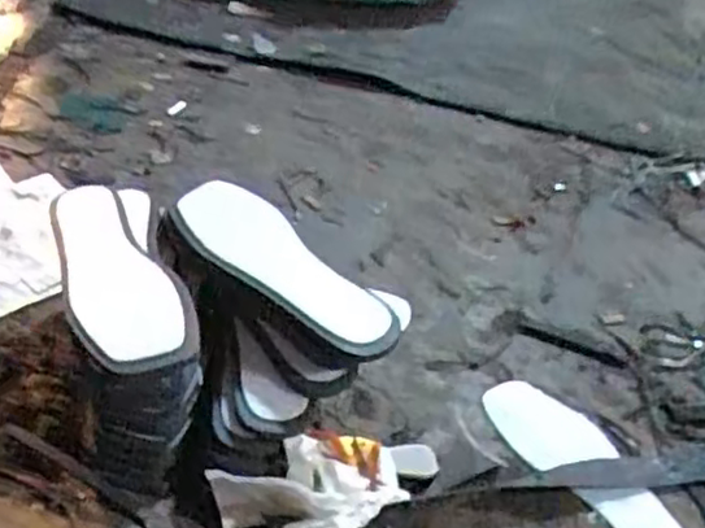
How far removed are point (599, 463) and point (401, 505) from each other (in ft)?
0.670

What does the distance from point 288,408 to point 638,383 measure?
0.404 m

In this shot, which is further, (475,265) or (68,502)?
(475,265)

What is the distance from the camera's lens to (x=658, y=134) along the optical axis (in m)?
1.230

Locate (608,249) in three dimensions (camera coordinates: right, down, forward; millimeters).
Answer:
(306, -18, 1034)

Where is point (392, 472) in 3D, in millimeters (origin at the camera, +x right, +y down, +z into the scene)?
(35, 186, 755)

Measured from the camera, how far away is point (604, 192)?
1125 millimetres

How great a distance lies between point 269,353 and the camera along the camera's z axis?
717mm

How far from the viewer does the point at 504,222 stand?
1060mm

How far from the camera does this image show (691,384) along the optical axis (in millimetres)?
906

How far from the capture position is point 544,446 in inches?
32.10

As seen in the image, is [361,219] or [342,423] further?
[361,219]

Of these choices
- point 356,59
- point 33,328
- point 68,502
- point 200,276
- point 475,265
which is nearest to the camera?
point 68,502

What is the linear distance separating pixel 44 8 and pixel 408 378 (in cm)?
95.1

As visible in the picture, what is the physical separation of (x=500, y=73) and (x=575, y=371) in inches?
21.92

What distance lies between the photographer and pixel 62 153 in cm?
106.4

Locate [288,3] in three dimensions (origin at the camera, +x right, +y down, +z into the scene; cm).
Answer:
(-10.9, -44.4, 140.8)

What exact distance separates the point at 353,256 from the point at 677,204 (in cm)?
44.7

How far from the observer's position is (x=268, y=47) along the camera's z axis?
136.2 cm

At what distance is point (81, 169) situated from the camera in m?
1.044

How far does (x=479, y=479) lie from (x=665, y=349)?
0.971 ft

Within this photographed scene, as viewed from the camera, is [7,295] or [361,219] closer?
[7,295]

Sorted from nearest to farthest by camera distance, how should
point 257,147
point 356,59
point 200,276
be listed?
point 200,276 < point 257,147 < point 356,59
